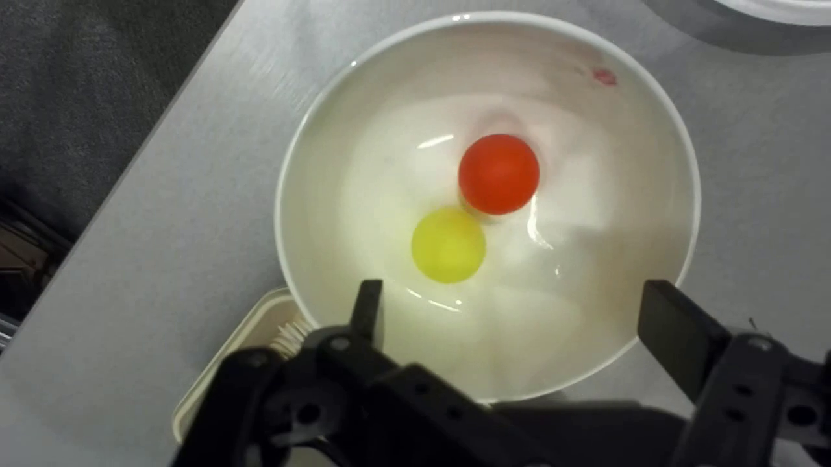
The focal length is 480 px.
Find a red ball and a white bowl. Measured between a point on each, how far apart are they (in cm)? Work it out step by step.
Red ball: pixel (500, 166), depth ≈ 22.2 cm
White bowl: pixel (515, 331), depth ≈ 25.4 cm
Difference across the image ≈ 8.5 cm
Depth difference = 25.4 - 22.2 = 3.2 cm
Total distance = sqrt(difference across the image^2 + depth difference^2) = sqrt(8.5^2 + 3.2^2) = 9.1 cm
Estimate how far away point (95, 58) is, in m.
1.01
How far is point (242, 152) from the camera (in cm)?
26.9
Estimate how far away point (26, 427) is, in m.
0.37
